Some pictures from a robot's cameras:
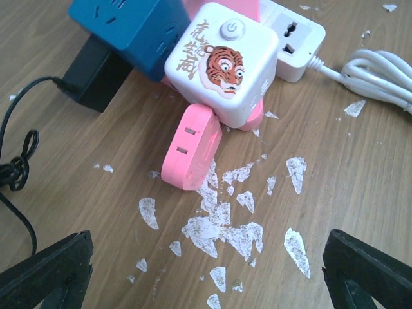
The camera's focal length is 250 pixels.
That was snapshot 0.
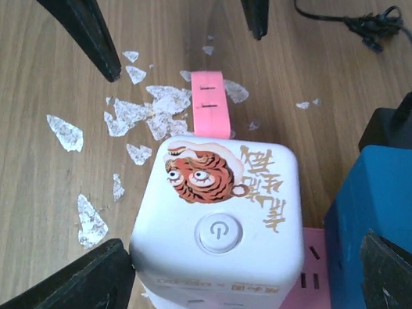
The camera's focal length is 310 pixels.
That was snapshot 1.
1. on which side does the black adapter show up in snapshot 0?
left
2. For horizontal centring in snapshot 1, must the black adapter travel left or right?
left
